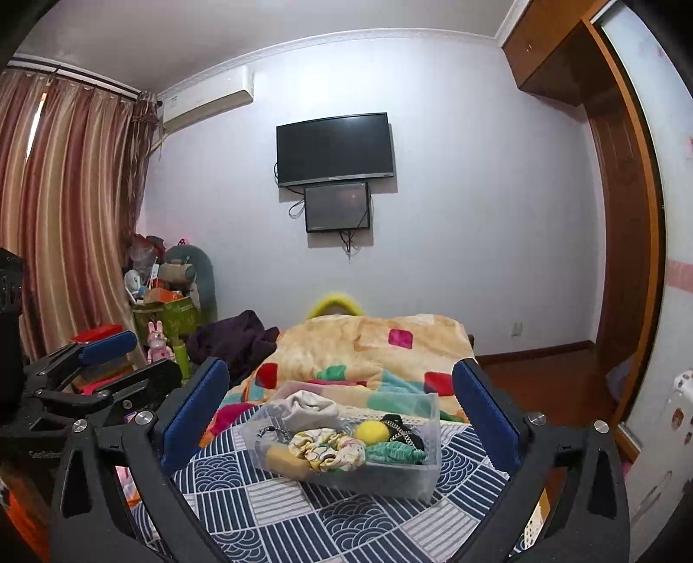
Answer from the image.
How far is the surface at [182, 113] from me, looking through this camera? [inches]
roughly 59.9 inches
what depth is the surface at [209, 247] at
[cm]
roughly 181.0 centimetres
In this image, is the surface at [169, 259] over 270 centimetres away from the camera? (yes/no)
no
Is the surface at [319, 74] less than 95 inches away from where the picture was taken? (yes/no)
yes
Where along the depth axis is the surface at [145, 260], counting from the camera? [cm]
roughly 168.0 centimetres
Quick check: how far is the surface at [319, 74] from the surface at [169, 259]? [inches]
roughly 69.5 inches
